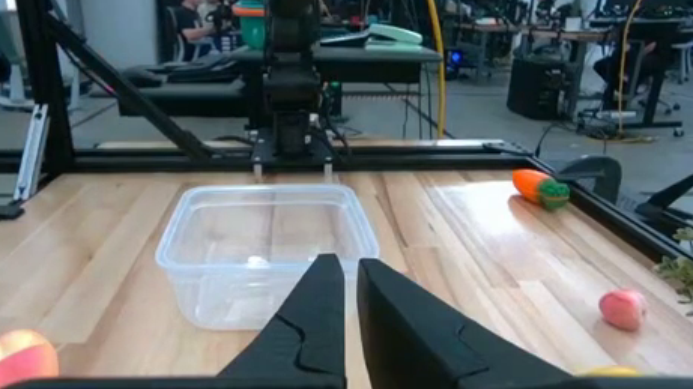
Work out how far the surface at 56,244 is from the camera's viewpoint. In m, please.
approximately 0.499 m
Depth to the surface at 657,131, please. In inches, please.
approximately 197.8 in
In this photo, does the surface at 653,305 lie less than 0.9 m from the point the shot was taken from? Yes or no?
yes
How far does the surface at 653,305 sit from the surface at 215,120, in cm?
approximately 91.1 cm
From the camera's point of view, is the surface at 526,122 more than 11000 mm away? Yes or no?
no
